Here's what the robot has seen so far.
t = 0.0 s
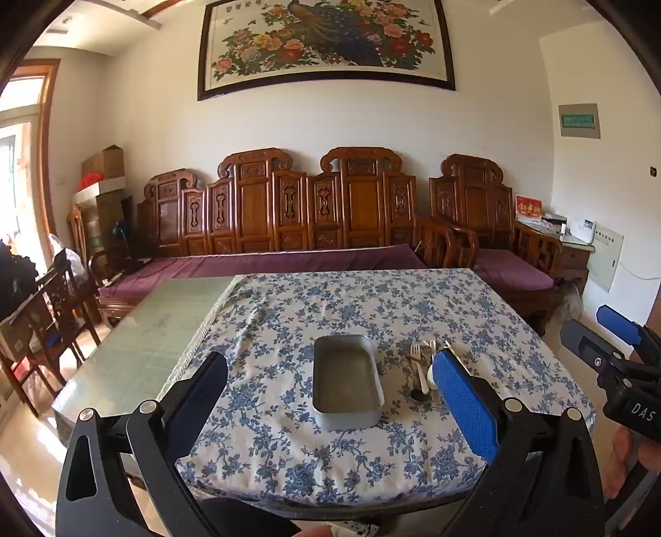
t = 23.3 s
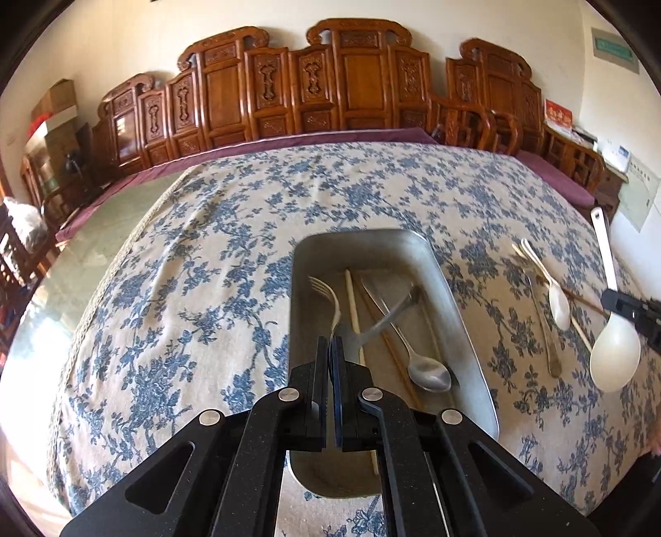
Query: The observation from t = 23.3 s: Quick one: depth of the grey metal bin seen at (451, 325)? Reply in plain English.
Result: Estimated at 0.2 m.
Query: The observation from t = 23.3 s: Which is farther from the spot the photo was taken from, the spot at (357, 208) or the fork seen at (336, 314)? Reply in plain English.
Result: The spot at (357, 208) is more distant.
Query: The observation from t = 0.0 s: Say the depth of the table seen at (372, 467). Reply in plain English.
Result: I'd say 0.3 m.
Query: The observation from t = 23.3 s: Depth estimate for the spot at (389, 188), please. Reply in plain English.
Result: It's about 0.4 m away.
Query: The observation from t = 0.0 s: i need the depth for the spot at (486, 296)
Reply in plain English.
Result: Around 0.8 m.
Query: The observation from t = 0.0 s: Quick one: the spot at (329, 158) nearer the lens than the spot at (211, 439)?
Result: No.
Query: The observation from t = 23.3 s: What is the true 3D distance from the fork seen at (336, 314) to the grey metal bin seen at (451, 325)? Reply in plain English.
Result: Looks like 0.1 m.
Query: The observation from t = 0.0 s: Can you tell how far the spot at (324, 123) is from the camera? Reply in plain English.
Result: Approximately 1.4 m.
